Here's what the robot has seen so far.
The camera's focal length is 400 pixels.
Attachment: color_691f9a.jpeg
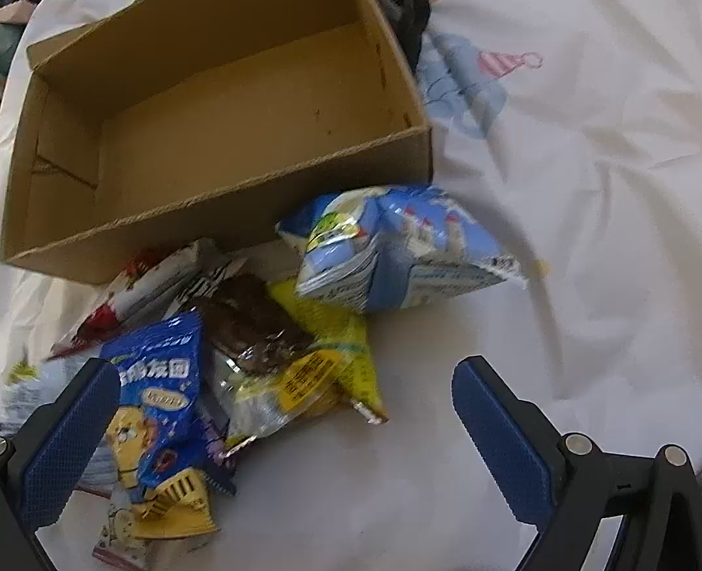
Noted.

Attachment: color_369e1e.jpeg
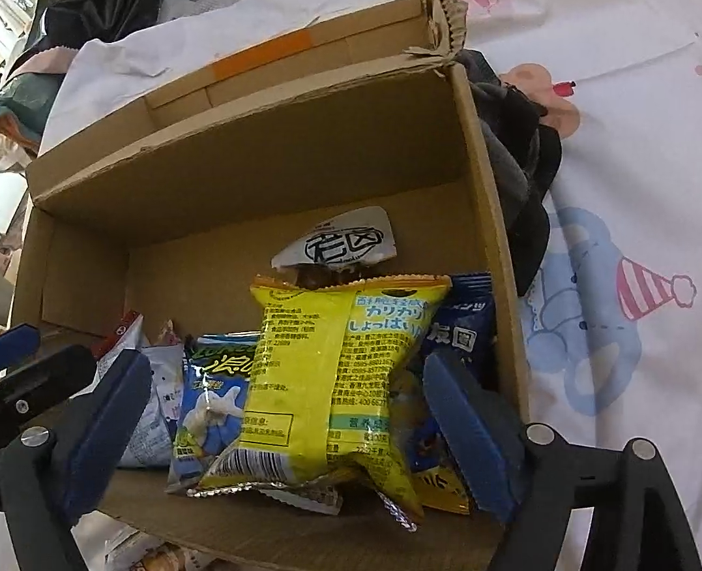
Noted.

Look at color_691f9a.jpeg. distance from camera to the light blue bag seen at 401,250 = 15.4 cm
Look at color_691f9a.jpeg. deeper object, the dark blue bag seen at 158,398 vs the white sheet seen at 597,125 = the white sheet
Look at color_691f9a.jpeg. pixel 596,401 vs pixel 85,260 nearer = pixel 596,401
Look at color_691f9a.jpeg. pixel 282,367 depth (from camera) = 17.1 cm
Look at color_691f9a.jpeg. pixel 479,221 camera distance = 22.0 cm
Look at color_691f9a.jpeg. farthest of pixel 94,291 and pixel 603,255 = pixel 94,291
